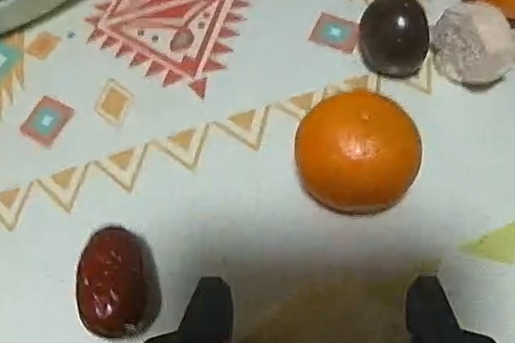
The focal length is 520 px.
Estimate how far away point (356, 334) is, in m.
0.13
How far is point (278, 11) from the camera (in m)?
0.21
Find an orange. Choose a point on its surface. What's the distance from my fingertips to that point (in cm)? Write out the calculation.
Where the fingertips would meet: at (321, 291), depth ≈ 13.1 cm
Orange: at (357, 148), depth ≈ 13.6 cm
Forward = object depth - fingertip depth = 13.6 - 13.1 = 0.5 cm
Right of the fingertips ≈ 0.9 cm
Down from the fingertips ≈ -3.6 cm
Straight-line distance = sqrt(forward^2 + right^2 + down^2) = sqrt(0.5^2 + 0.9^2 + (-3.6)^2) = 3.7 cm
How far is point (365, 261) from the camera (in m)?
0.14
